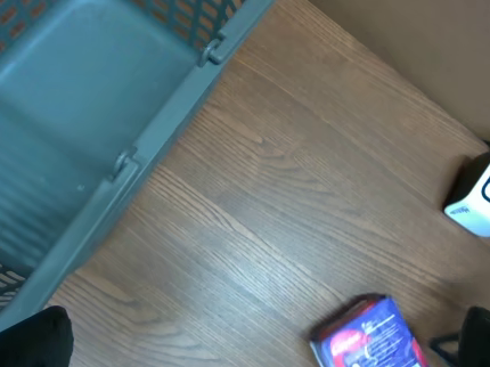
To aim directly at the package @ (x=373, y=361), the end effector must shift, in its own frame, down.
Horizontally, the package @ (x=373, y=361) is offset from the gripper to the right.
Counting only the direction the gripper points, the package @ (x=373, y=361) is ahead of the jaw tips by 261 millimeters.
